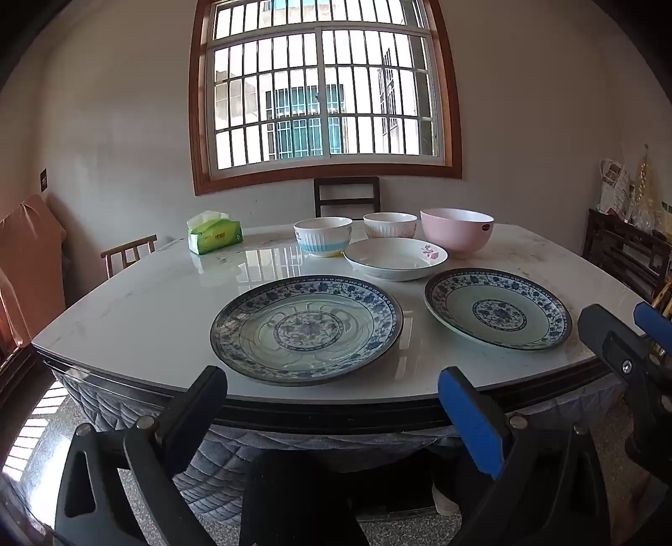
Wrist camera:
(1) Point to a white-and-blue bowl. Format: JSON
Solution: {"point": [322, 236]}
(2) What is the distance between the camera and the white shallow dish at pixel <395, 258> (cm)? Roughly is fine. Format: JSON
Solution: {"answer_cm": 46}
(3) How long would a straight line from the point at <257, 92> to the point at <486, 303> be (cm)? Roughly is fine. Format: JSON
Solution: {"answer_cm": 170}
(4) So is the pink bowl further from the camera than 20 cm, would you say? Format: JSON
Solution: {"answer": true}
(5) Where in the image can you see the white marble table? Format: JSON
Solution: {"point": [147, 303]}
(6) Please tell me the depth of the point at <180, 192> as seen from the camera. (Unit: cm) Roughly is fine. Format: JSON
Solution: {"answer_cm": 127}
